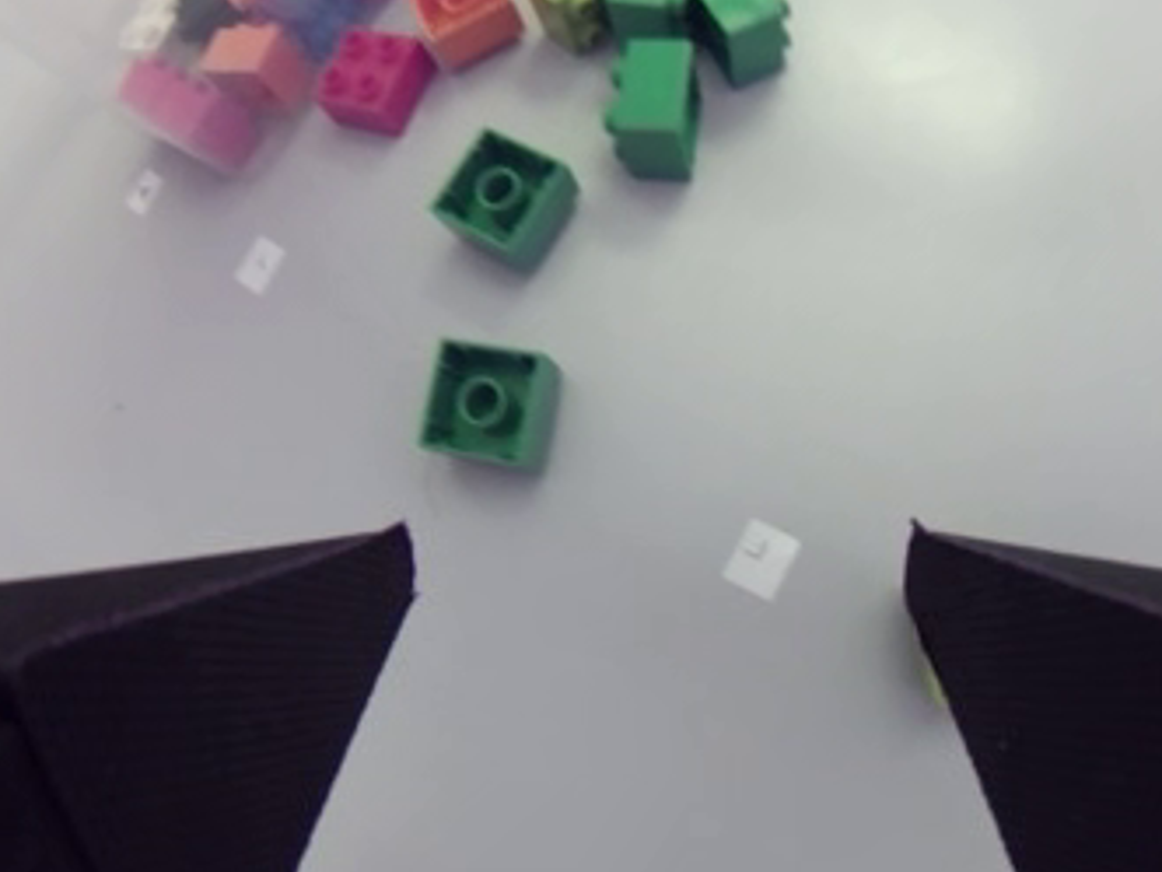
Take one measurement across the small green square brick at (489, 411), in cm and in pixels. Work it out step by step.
Real size ~ 3.4 cm
Edges: (480, 461), (502, 348)
Apparent size = sqrt((502 - 480)**2 + (461 - 348)**2) = 115 px
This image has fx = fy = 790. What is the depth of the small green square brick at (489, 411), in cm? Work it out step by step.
Depth = focal length * real size / apparent size = 790 * 3.4 / 115 = 23.4 cm
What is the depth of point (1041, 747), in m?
0.067
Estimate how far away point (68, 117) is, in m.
0.310
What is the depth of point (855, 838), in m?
0.185
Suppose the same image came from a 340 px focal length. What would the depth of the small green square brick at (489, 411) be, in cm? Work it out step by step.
Depth = focal length * real size / apparent size = 340 * 3.4 / 115 = 10.1 cm
